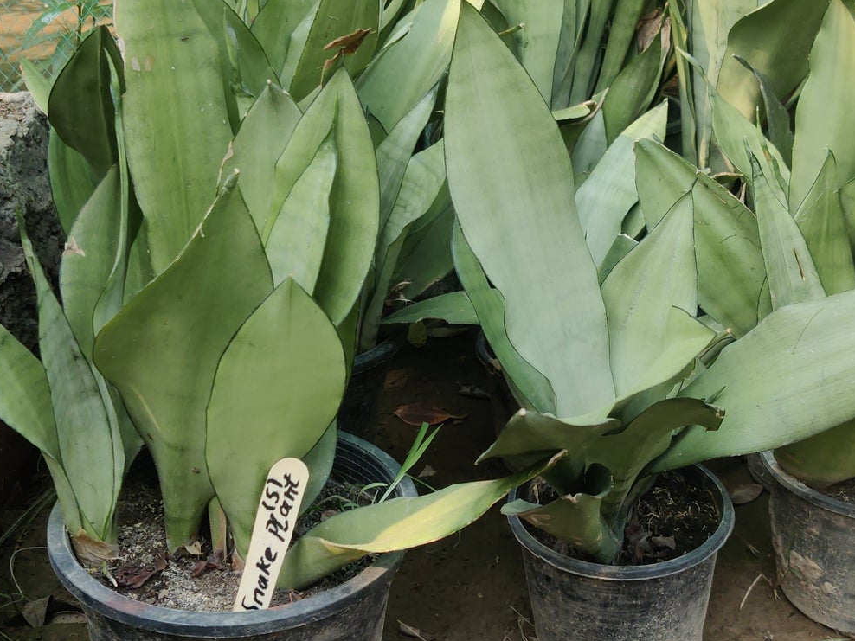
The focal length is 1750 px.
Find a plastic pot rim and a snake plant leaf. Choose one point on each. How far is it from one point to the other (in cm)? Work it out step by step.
Plastic pot rim: pixel (216, 618), depth ≈ 118.4 cm
Snake plant leaf: pixel (523, 188), depth ≈ 130.2 cm
Gap across the image ≈ 36.4 cm
Depth gap = 130.2 - 118.4 = 11.8 cm
Straight-line distance = sqrt(gap across the image^2 + depth gap^2) = sqrt(36.4^2 + 11.8^2) = 38.3 cm
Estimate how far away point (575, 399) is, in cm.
130.6
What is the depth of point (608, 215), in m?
1.456
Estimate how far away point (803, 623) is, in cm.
154.1
